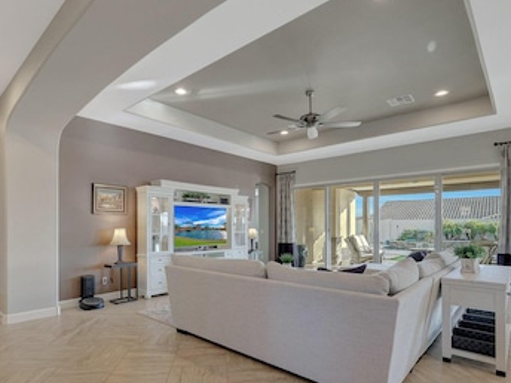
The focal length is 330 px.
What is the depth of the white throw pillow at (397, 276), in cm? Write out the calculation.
Endpoints: (387, 283), (418, 266)
Physical size ≈ 25.0 cm
Size in the image = √((418 − 387)² + (283 − 266)²) = 35 px
Depth = focal length × physical size / size in the image = 330 × 25.0 / 35 = 235.7 cm
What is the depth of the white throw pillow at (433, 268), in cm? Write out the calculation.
Endpoints: (418, 266), (446, 266)
Physical size ≈ 24.7 cm
Size in the image = 446 − 418 = 28 px
Depth = focal length × physical size / size in the image = 330 × 24.7 / 28 = 291.1 cm
